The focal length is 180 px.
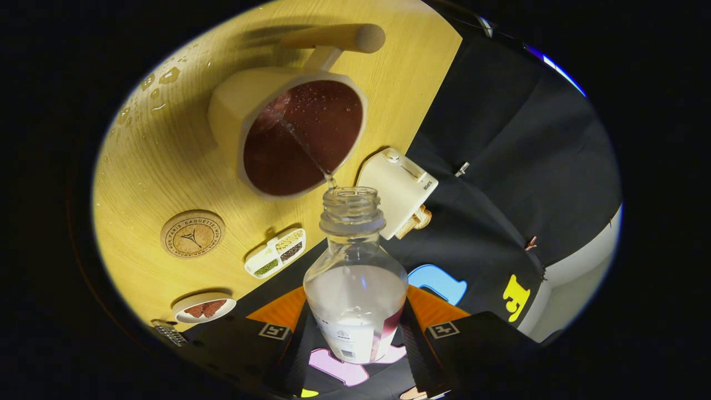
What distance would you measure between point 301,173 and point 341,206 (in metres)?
0.047

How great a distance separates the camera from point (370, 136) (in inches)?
13.80

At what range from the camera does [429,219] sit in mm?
445

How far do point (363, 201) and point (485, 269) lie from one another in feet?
3.008

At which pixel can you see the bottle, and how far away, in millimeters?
[355, 289], 86 millimeters

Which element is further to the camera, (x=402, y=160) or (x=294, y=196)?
(x=402, y=160)

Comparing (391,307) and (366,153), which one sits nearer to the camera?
(391,307)

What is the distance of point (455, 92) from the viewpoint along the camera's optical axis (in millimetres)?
615

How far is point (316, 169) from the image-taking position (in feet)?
0.385

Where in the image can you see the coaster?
[192,234]

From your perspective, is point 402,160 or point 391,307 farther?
point 402,160

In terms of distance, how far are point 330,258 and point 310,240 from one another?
0.410m

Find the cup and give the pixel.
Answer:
(289, 133)

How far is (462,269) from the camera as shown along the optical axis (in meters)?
0.663

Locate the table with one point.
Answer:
[167,167]

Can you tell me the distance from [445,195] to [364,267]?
2.904 feet

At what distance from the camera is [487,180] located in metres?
0.783

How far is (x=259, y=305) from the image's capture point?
454 mm

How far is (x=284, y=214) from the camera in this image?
30.7 cm

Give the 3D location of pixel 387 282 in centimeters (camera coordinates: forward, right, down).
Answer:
(9.0, 1.5, 4.7)

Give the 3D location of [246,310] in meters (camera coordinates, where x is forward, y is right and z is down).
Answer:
(0.429, -0.382, 0.400)
